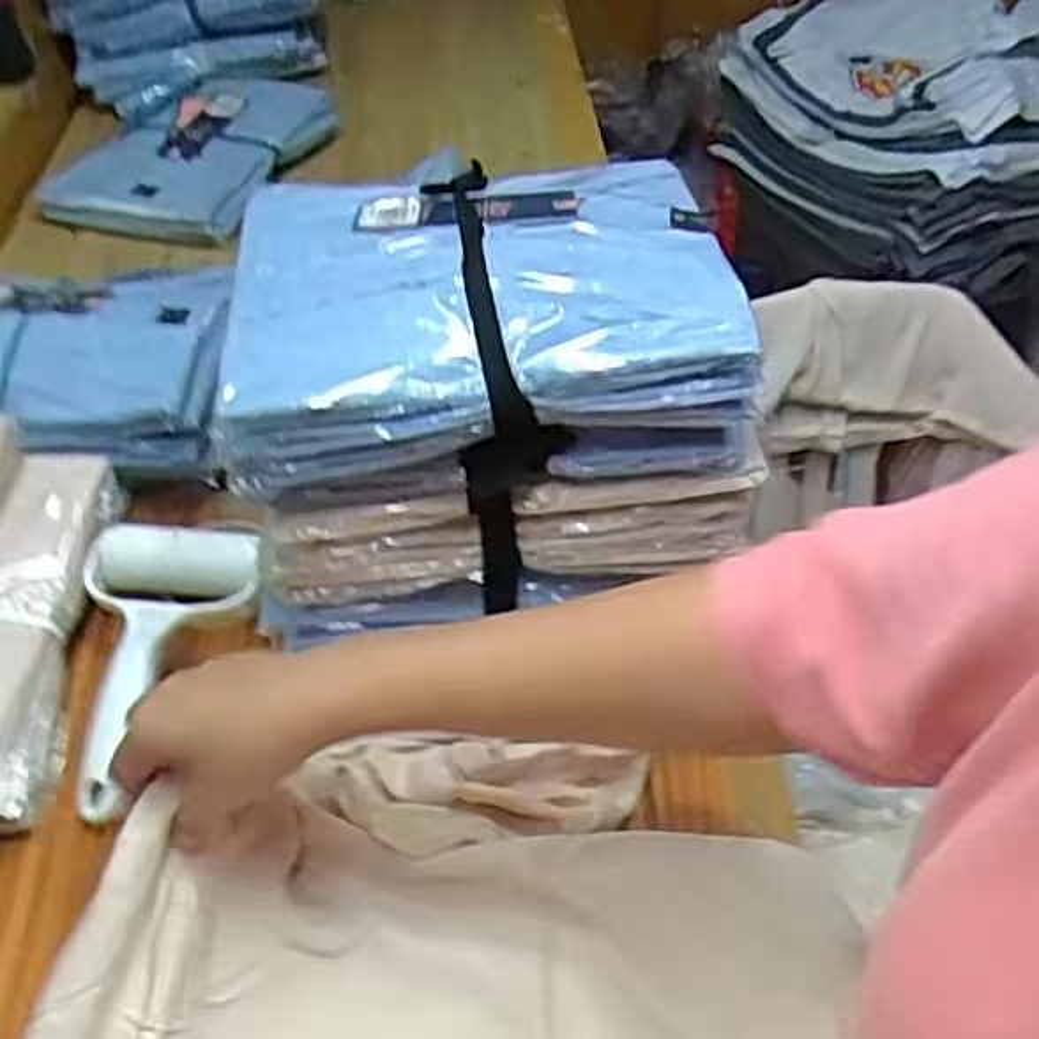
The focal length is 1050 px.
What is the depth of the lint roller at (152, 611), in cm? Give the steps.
Opposite edges: (117, 522), (109, 823)
True size ≈ 17.9 cm
Size in pixels = sqrt((117 - 109)^2 + (823 - 522)^2) = 301 px
Distance from the camera = focal length * true size / size in pixels = 1050 * 17.9 / 301 = 62.4 cm
